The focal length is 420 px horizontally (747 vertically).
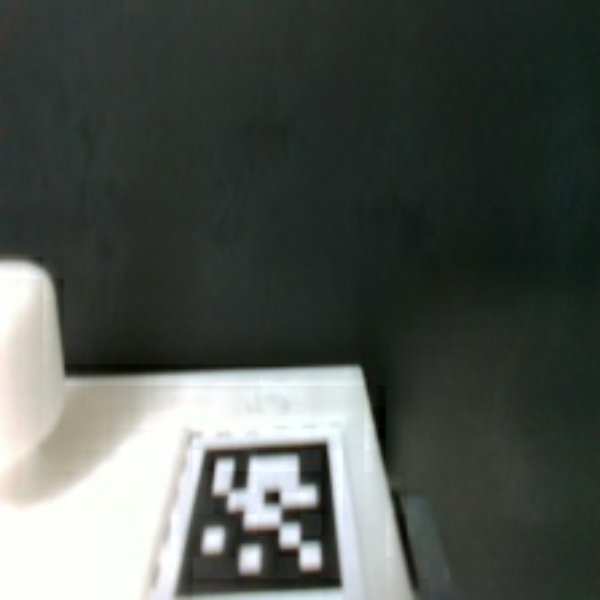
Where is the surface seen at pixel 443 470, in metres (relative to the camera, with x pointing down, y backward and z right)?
(0.022, -0.094, 0.031)

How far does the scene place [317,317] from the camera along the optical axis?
87mm

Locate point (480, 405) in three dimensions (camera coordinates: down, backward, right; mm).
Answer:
(13, -92, 38)

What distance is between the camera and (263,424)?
0.233 ft

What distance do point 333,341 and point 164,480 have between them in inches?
1.47

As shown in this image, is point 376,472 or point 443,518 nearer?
point 376,472

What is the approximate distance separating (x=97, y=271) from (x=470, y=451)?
8.1 cm

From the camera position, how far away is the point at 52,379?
2.55 inches

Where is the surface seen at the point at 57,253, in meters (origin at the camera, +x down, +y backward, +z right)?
(-0.005, -0.082, -0.048)

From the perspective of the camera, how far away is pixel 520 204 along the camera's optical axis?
0.276 feet

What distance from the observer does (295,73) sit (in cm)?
7.8

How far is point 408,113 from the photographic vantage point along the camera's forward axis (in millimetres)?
80

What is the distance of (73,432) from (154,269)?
0.87 inches

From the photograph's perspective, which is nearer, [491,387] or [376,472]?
[376,472]

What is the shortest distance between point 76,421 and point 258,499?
3.6 cm

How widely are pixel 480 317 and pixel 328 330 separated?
32 mm

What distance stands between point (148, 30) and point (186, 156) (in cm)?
1.4

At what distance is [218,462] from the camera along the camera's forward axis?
0.065m

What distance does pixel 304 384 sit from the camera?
0.079 m

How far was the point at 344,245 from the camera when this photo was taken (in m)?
0.084
